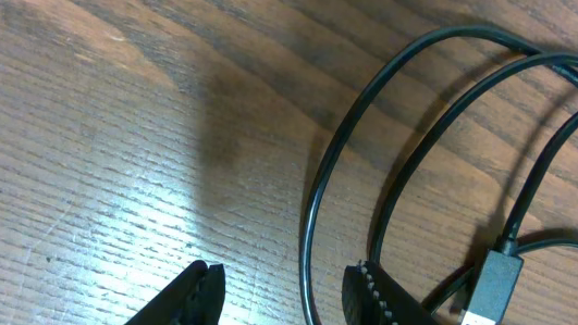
The spot at pixel (106, 79) has a depth from the camera of 12.1 centimeters.
In the real scene, the spot at pixel (53, 201) and the spot at pixel (348, 21) are separated by 12.5 centimeters, point to point.
The distance between the camera and the spot at pixel (96, 173) comes out to 12.5 centimeters.
